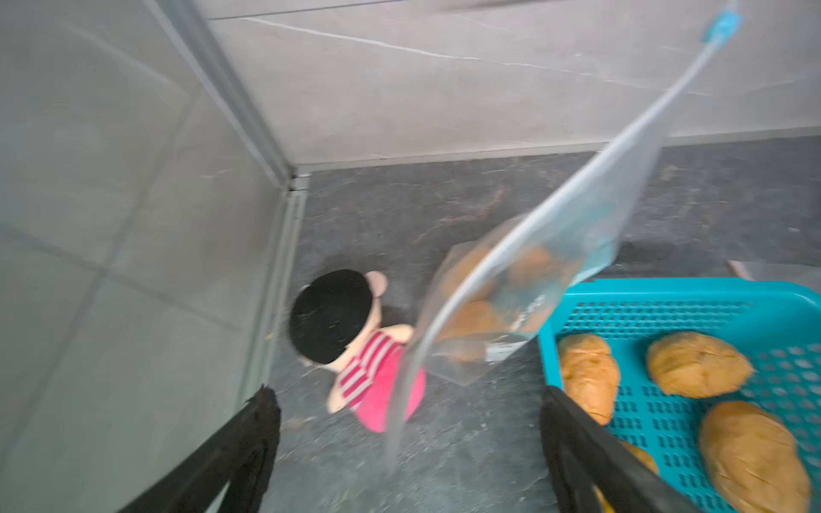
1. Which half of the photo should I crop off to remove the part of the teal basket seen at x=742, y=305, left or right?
Right
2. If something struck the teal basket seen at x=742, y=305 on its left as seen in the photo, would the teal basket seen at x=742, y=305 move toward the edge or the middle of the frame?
The edge
